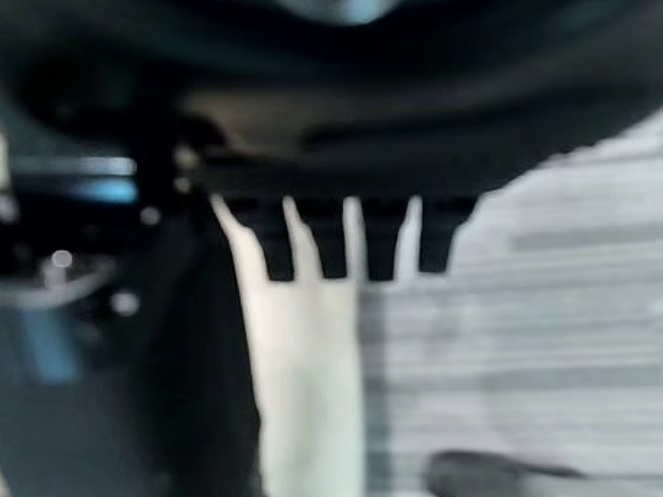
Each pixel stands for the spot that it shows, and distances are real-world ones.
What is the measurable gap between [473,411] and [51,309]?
22.79 inches

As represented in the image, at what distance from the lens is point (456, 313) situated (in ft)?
1.99

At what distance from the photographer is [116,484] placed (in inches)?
3.03

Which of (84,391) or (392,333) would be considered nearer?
(84,391)

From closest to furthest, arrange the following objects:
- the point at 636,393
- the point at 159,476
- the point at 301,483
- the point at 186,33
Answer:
the point at 186,33 → the point at 159,476 → the point at 301,483 → the point at 636,393

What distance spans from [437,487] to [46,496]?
0.56 m

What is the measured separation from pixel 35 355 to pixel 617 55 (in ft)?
0.29

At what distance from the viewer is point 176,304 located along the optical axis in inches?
2.90

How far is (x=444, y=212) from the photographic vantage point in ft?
0.34

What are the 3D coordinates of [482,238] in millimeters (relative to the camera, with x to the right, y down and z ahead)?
(226, -15, 634)

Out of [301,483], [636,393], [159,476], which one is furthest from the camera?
[636,393]

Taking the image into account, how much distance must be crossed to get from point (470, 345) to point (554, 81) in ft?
1.89

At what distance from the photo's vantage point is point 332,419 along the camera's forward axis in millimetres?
415

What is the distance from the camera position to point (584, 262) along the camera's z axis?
571 mm

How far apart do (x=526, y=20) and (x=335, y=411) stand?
0.42 m

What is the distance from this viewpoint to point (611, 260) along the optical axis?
0.56 meters

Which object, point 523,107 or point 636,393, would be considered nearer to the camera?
point 523,107

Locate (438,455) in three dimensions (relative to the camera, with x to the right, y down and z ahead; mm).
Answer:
(143, 278, 548)

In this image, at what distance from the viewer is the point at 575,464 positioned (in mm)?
489

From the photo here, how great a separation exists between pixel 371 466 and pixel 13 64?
2.026 feet

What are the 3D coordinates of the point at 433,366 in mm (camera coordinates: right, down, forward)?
(144, 167, 591)

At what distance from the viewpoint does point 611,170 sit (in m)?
0.61
